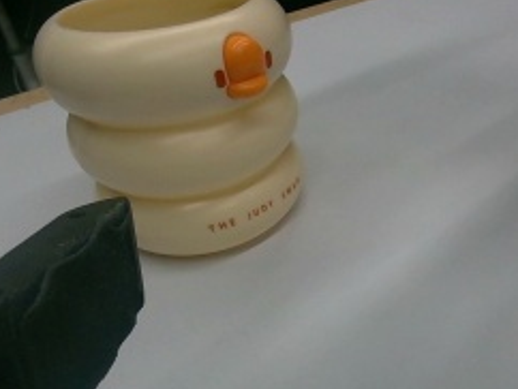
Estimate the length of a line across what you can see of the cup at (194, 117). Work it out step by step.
Actual size ~ 9.6 cm
Opposite edges: (67, 129), (297, 109)
Apparent size = sqrt((297 - 67)**2 + (129 - 109)**2) = 231 px
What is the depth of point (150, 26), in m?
0.220
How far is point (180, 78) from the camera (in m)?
0.161
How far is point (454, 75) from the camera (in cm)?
38.3
